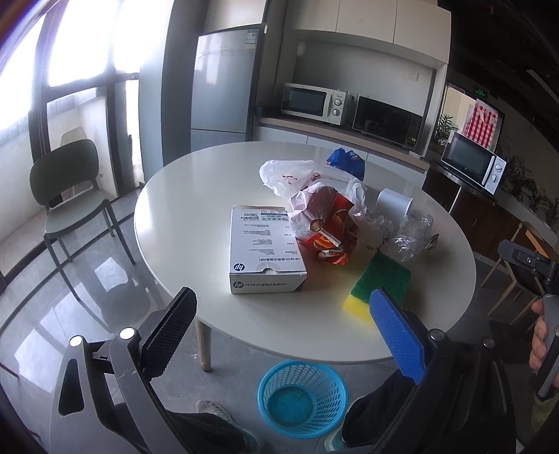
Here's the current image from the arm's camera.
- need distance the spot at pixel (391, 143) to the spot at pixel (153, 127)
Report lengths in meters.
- ~1.792 meters
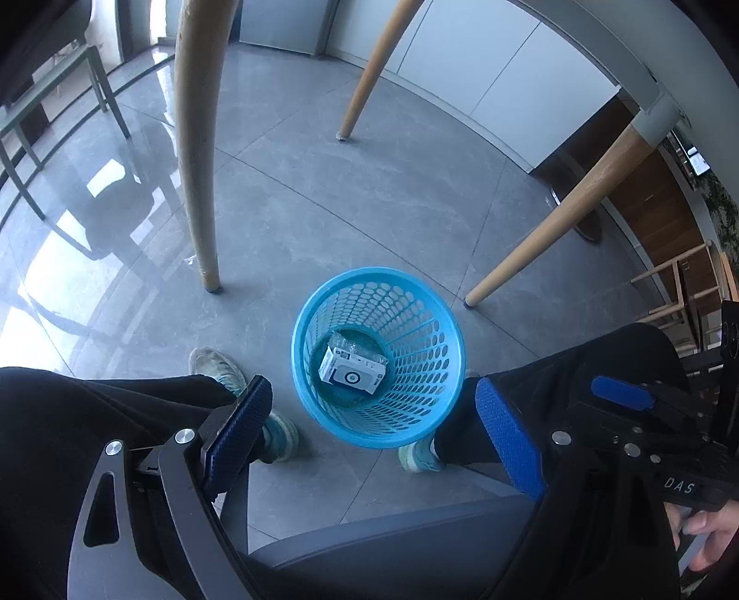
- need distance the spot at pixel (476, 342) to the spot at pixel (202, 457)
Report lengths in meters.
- ~0.768 meters
